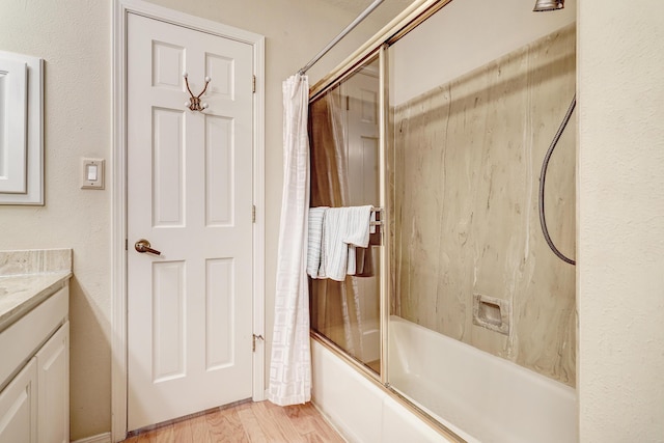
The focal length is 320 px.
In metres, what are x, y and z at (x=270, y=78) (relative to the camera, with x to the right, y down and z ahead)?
(-0.37, -0.85, 1.90)

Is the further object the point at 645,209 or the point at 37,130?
the point at 37,130

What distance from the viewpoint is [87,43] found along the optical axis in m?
1.46

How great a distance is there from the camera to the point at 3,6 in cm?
133

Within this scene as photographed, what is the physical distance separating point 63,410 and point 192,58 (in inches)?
67.1

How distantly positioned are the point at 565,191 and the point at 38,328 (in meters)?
1.99

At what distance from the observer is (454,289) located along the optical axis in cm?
179

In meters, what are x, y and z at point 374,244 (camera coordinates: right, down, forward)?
(0.19, 0.10, 1.45)

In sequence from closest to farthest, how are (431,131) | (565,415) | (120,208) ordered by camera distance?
(565,415), (120,208), (431,131)

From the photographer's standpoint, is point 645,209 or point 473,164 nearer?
point 645,209

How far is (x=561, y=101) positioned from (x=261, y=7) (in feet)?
5.40

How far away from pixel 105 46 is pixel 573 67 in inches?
80.6

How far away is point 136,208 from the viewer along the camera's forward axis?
5.13 ft

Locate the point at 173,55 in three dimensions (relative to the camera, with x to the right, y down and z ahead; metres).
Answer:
(-0.81, -0.85, 1.64)

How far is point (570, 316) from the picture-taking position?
1.30 m

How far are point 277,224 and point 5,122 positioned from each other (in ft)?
4.13

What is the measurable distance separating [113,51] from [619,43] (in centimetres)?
186

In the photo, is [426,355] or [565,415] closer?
[565,415]

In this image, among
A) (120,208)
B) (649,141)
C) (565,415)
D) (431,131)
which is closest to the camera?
(649,141)

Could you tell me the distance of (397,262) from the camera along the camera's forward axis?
210cm

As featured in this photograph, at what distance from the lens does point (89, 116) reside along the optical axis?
1476 mm

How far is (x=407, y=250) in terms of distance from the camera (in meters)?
2.08

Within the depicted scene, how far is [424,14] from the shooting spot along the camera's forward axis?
3.66ft
